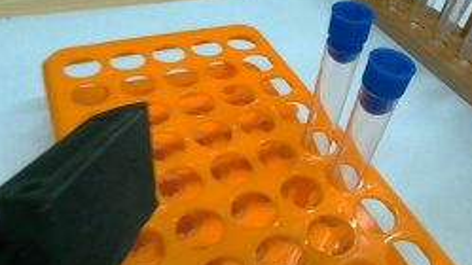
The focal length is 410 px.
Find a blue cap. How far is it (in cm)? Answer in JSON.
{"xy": [353, 14], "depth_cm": 15.3}
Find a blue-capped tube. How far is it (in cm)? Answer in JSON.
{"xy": [389, 72], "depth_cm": 13.5}
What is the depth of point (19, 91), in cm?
25.7
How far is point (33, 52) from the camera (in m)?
0.286
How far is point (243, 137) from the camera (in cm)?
19.3
